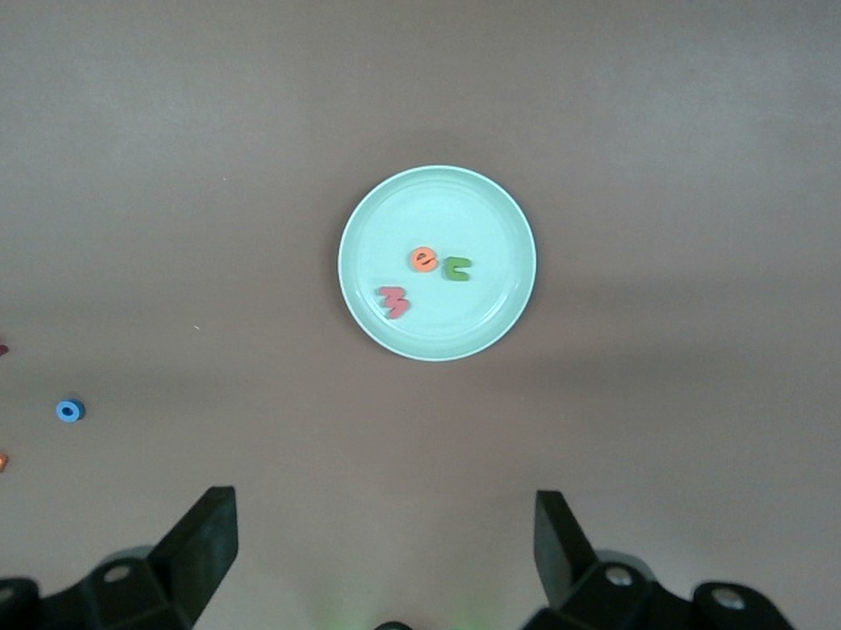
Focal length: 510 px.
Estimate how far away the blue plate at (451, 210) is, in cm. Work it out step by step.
True size ≈ 19.8 cm
Opposite edges: (367, 333), (506, 193)
Size in the image = √((506 − 367)² + (333 − 193)²) = 197 px
Depth = focal length × true size ÷ size in the image = 510 × 19.8 ÷ 197 = 51.3 cm
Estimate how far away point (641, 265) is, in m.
0.543
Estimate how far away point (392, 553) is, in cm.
62.6
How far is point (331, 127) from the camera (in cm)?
49.7
